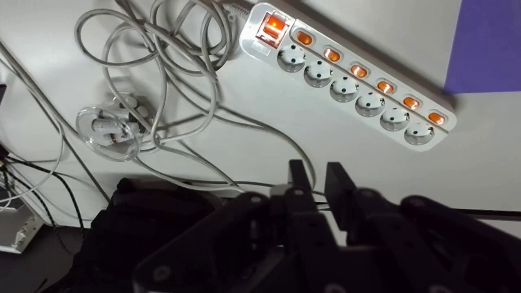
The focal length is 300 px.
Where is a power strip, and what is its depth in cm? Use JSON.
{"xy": [350, 79], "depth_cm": 41.0}
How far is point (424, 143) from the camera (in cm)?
43.3
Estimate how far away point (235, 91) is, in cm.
49.1
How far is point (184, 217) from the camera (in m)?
0.642
